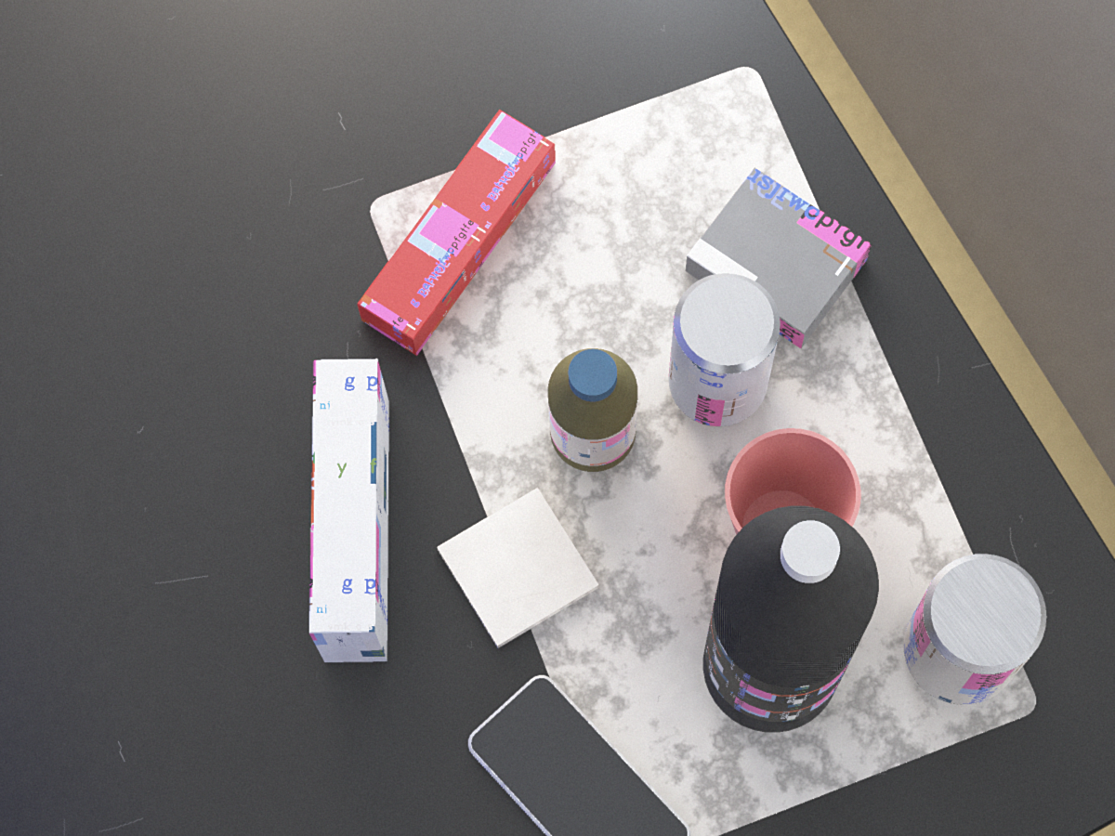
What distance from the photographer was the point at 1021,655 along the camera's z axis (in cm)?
148.3

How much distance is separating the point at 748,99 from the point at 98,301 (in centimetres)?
46.4

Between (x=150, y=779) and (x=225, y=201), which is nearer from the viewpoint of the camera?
(x=150, y=779)

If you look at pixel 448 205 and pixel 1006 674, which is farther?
pixel 448 205

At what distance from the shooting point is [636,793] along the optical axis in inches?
61.58

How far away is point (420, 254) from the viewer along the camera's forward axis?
1.644 m

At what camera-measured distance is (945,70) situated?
7.894 ft

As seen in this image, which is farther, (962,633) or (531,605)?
(531,605)

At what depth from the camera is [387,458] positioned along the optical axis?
5.360 ft

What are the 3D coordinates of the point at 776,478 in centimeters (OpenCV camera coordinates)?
(14.2, 3.9, 160.6)

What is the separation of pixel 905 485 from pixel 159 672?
1.643 feet

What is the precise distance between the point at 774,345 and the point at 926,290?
0.182m

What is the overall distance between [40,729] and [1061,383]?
1.290m

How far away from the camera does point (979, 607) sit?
4.895 feet

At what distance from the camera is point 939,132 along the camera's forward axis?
2509 mm

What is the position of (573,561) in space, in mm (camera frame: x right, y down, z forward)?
(11, 93, 1608)

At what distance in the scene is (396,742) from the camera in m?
1.585
